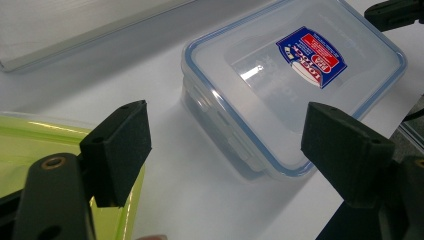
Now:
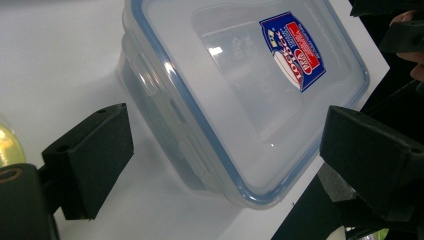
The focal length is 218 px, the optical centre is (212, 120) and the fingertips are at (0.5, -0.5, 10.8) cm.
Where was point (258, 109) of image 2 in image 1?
[283, 108]
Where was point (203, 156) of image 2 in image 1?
[245, 146]
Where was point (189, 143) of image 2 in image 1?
[234, 138]
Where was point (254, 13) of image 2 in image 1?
[271, 37]
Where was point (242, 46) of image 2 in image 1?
[263, 65]
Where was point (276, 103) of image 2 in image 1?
[298, 101]
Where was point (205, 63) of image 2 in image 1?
[237, 83]
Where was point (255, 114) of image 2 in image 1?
[280, 112]
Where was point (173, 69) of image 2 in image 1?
[218, 94]
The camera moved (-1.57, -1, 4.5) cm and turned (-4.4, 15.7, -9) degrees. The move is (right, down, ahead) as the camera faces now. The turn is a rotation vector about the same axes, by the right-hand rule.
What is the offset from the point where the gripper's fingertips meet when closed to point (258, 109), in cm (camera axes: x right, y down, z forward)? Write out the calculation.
Match in image 1: (283, 108)
Lens distortion: small
With the camera's turn undone = (283, 108) rotated by (4.4, -15.7, 9) degrees = (224, 98)
Shift in x = 224 − 258 = -34 px
Pixels from centre = 224 − 212 = 12 px
Depth = (focal length × move right − pixels from centre × move ahead) ÷ shift = (218 × (-1.57) − 12 × 4.5) ÷ (-34) = (-342.26 − 54) ÷ (-34) = -396.26 ÷ (-34) = 11.7 cm
Right of the camera = (x − centre x) × depth ÷ focal length = (258 − 212) × 11.7 ÷ 218 = 2.5 cm
Down from the camera = (y − centre y) × depth ÷ focal length = (109 − 120) × 11.7 ÷ 218 = -0.6 cm
From the fingertips = (right, down, depth) − fingertips = (2.5, -0.6, 11.7) − (0.5, -0.5, 10.8) = (2.0, -0.1, 0.9) cm
Between the fingers? maybe
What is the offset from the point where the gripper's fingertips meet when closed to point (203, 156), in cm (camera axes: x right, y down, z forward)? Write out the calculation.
Match in image 1: (245, 146)
Lens distortion: small
With the camera's turn undone = (245, 146) rotated by (4.4, -15.7, 9) degrees = (182, 129)
Shift in y = 129 − 156 = -27 px
Pixels from centre = 129 − 120 = 9 px
Depth = (focal length × move down − pixels from centre × move ahead) ÷ shift = (218 × (-1) − 9 × 4.5) ÷ (-27) = (-218 − 40.5) ÷ (-27) = -258.5 ÷ (-27) = 9.6 cm
Right of the camera = (x − centre x) × depth ÷ focal length = (203 − 212) × 9.6 ÷ 218 = -0.4 cm
Down from the camera = (y − centre y) × depth ÷ focal length = (156 − 120) × 9.6 ÷ 218 = 1.6 cm
From the fingertips = (right, down, depth) − fingertips = (-0.4, 1.6, 9.6) − (0.5, -0.5, 10.8) = (-0.9, 2.1, -1.2) cm
Between the fingers? maybe
